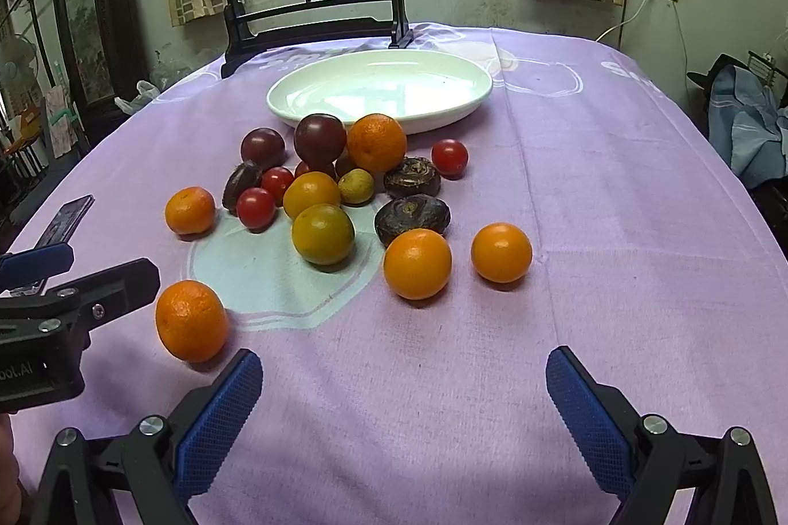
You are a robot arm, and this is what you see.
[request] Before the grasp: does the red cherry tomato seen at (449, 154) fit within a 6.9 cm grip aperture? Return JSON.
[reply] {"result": true}
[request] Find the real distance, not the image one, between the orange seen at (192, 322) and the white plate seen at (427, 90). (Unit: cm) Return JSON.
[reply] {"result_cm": 36.4}
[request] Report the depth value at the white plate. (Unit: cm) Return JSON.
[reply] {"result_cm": 39.8}
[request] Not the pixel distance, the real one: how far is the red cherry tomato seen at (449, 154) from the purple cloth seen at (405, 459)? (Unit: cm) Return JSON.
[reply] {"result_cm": 21.3}
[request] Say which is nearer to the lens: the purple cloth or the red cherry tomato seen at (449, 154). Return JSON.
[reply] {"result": "purple cloth"}
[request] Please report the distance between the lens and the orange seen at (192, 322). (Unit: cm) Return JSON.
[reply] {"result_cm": 15.2}
